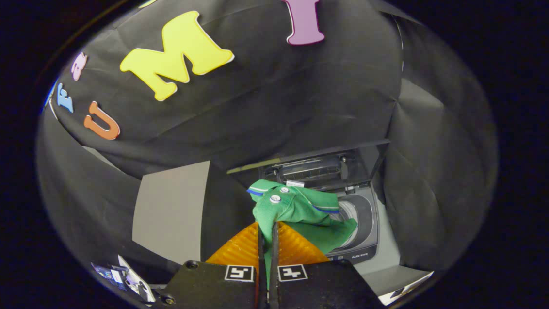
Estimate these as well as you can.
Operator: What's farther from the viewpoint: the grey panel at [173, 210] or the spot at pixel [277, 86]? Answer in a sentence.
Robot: Between the grey panel at [173, 210] and the spot at pixel [277, 86], the object deeper in the scene is the spot at pixel [277, 86].
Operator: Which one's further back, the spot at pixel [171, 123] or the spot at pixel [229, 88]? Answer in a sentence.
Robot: Of the pair the spot at pixel [171, 123] and the spot at pixel [229, 88], the one farther out is the spot at pixel [171, 123].
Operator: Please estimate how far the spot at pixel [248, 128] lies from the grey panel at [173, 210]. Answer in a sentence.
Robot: The straight-line distance between the spot at pixel [248, 128] and the grey panel at [173, 210] is 54.6 cm.
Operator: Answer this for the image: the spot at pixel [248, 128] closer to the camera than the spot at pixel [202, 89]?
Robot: No
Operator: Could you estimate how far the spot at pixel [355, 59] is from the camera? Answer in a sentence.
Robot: The z-distance from the camera to the spot at pixel [355, 59] is 39.7 cm.
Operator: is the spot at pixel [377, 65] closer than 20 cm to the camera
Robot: No
